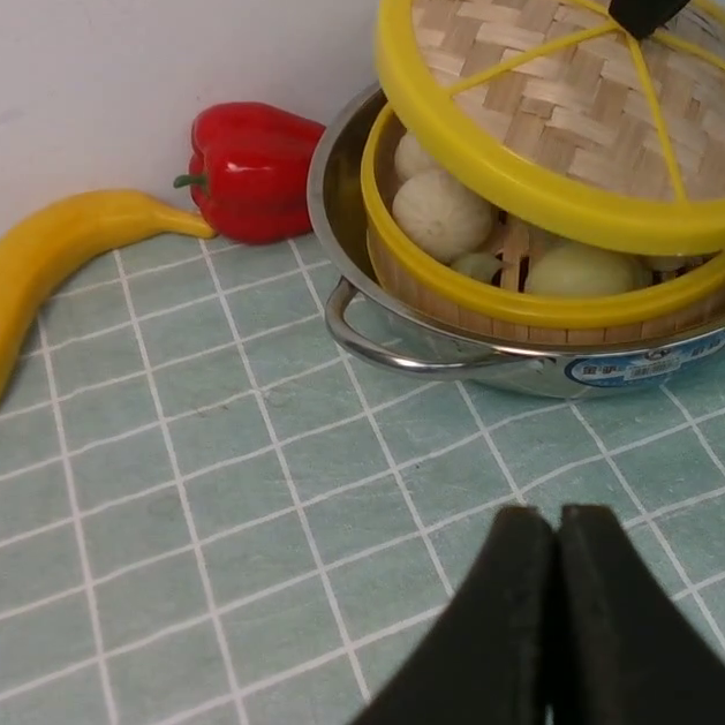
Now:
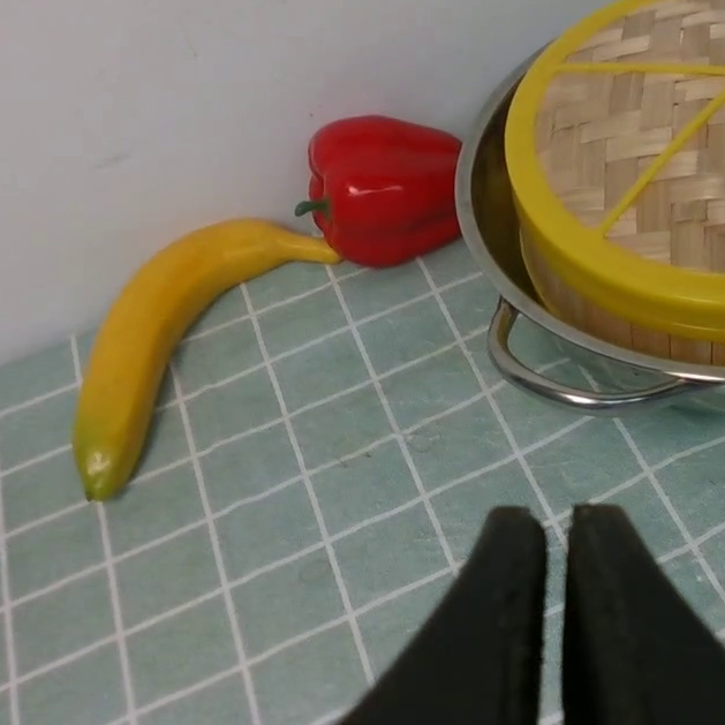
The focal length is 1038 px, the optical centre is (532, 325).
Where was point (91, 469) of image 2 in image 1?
out of view
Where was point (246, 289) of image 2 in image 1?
[118, 255]
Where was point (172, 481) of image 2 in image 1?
[31, 421]
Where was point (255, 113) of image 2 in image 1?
[143, 89]
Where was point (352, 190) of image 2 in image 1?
[230, 167]
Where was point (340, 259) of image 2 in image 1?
[214, 234]
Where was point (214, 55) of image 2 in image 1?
[109, 30]
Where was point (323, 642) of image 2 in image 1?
[167, 567]
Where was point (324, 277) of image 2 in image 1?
[197, 249]
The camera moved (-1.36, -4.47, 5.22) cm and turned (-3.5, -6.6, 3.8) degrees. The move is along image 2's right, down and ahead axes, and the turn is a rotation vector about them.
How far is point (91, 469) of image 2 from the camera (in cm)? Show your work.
Same point in image 1: out of view, so can't triangulate
Depth by eye ≈ 47.8 cm
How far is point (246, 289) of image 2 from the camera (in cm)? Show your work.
Same point in image 1: (118, 255)
Lens distortion: small
Corrected for the turn = (118, 255) rotated by (3.5, 6.6, -3.8) degrees = (244, 218)
Disparity in y = 218 - 289 = -71 px
Pixels from centre = 218 - 325 = -107 px
Depth = (focal length · move down - pixels from centre · move ahead) / disparity = (1038 · (-4.47) - (-107) · 5.22) / (-71) = (-4639.86 - (-558.54)) / (-71) = -4081.32 / (-71) = 57.5 cm
